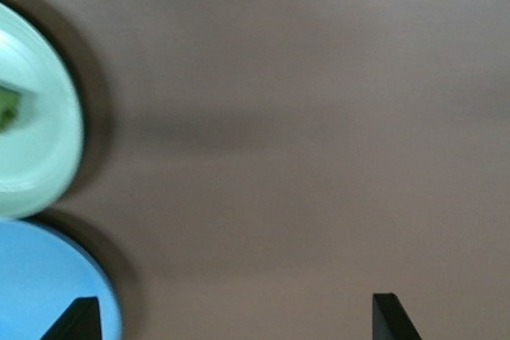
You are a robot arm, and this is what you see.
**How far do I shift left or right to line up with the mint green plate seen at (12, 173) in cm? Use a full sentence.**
The off-center distance of the mint green plate from the gripper centerline is 21.4 cm to the left.

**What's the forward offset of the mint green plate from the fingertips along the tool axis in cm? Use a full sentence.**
The remaining forward travel before the fingers are even with the mint green plate is 24.5 cm.

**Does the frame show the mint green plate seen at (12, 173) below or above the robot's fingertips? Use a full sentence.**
The mint green plate seen at (12, 173) appears above the robot's fingertips in the frame.

